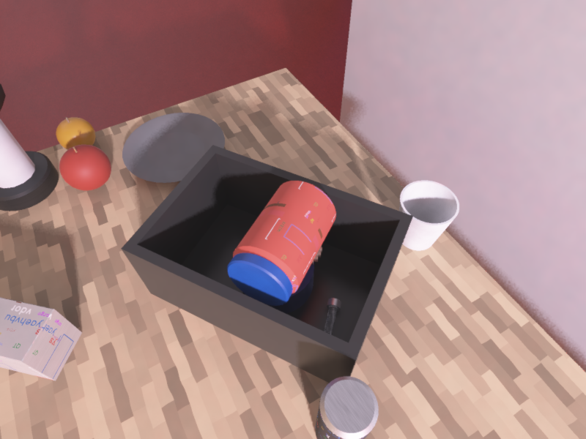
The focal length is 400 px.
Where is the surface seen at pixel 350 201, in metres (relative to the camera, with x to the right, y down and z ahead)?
(0.075, -0.023, 0.518)

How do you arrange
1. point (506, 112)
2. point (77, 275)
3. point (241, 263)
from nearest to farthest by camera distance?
point (241, 263), point (77, 275), point (506, 112)

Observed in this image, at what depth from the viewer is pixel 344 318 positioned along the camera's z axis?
0.55 meters

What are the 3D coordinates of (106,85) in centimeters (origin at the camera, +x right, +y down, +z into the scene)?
(-89.9, -64.5, 192.7)

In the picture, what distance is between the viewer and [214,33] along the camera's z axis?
7.238ft

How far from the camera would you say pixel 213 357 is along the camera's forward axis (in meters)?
0.52

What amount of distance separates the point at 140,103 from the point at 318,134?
53.51 inches

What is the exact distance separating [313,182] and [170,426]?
0.35 m

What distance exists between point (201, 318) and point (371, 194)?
1.121 feet

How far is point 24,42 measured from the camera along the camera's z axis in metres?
2.17

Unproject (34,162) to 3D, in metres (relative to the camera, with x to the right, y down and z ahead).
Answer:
(-0.444, -0.098, 0.687)

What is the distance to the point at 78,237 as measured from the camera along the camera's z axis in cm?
63.5

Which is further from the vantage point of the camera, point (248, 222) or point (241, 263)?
point (248, 222)

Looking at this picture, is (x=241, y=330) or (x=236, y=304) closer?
(x=236, y=304)

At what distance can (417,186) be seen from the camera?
0.59m

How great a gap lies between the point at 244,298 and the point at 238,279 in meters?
0.03

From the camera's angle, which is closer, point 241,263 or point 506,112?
point 241,263

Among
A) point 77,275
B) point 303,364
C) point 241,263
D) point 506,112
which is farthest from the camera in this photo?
point 506,112

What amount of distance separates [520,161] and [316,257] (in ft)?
1.33

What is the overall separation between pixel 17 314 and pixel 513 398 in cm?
60.4

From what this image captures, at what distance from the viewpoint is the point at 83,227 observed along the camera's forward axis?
0.65 meters

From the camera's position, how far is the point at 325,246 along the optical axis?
616 mm

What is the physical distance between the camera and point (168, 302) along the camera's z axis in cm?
56.6
